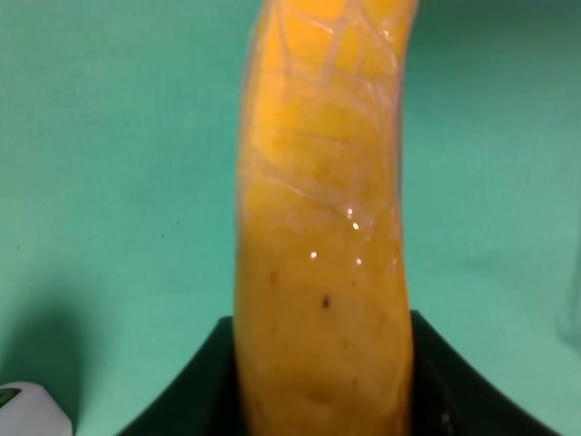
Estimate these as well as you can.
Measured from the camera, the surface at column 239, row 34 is 0.297 m away.
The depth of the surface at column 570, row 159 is 0.296 m.
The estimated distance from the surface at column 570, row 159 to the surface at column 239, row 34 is 0.188 m.
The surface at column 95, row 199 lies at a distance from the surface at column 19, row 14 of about 0.107 m.
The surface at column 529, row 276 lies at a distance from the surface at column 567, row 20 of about 0.136 m.
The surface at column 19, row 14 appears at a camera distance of 0.302 m.
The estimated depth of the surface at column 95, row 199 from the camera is 0.314 m.
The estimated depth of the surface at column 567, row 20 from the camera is 0.287 m.
